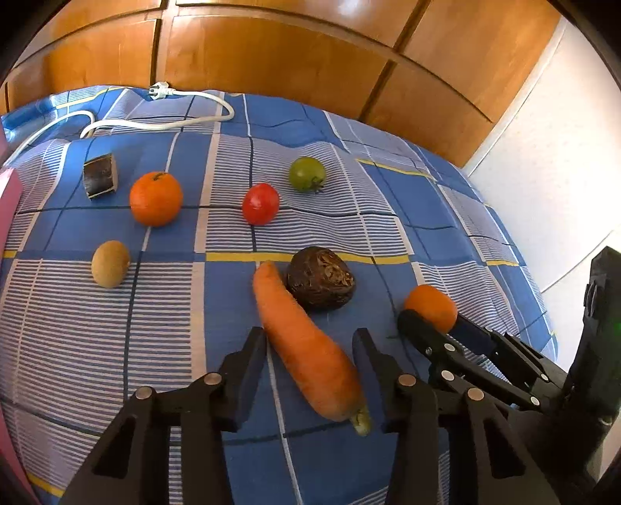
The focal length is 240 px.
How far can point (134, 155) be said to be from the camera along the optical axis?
150mm

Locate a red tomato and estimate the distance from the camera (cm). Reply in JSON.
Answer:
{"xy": [261, 203], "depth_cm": 15.0}

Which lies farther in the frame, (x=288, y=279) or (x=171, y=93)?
(x=171, y=93)

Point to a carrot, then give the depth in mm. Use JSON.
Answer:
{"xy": [305, 349], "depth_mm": 106}

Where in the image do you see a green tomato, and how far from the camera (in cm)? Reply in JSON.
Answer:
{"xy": [306, 174], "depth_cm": 18.5}

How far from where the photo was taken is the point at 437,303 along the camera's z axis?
141mm

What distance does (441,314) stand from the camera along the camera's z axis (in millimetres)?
138

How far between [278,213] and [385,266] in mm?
93

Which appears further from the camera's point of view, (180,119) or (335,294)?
(180,119)

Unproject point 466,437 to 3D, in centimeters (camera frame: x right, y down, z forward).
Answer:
(4.9, 5.1, 4.7)

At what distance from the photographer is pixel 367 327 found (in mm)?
148

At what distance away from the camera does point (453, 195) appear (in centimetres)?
33.1

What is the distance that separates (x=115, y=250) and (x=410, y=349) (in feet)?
0.633

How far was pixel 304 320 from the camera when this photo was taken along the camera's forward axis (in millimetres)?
116

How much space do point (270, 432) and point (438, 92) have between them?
1.899 feet

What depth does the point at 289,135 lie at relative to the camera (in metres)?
0.244

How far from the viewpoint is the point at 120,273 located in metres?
0.101

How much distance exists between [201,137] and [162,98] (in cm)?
18.5

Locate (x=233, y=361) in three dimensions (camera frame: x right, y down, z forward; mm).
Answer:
(-31, 38, 91)

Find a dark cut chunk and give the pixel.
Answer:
(100, 181)

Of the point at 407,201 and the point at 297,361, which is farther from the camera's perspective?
the point at 407,201

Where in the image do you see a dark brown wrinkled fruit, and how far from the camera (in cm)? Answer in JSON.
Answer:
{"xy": [321, 278], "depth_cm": 13.3}

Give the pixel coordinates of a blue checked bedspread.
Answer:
(97, 349)
